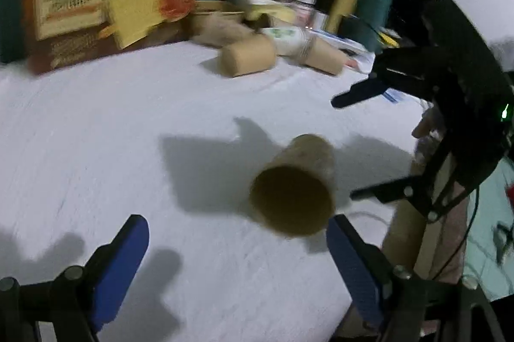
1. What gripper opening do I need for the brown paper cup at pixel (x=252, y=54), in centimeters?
About 5.8 centimeters.
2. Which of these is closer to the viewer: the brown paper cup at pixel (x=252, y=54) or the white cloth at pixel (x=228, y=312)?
The white cloth.
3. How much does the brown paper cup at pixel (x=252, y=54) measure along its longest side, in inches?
About 3.8 inches.
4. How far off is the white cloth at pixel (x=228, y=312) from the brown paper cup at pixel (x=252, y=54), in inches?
About 14.2 inches.
